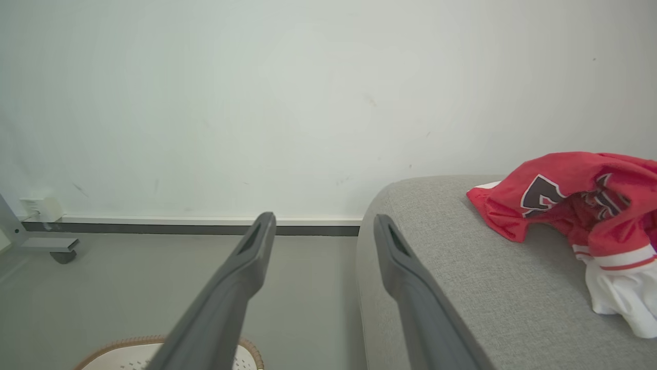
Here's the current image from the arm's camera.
From this vantage point, how far off is the spot at (397, 25)? Answer: 21.3 inches
How much depth separates the spot at (467, 93) from the spot at (240, 160)? Answer: 4.1 inches
How distant is the spot at (316, 334) from the spot at (415, 58)? Answer: 26.6 inches
Determine the distance from the spot at (313, 14) to the spot at (467, 93). Answer: 16.1 inches
